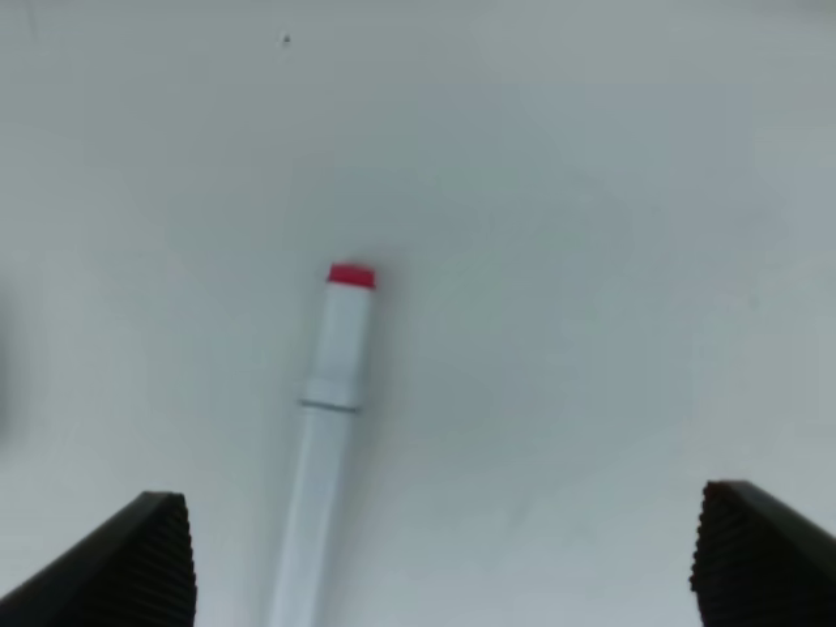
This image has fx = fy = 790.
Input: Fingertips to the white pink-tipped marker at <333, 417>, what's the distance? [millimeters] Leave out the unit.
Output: 78
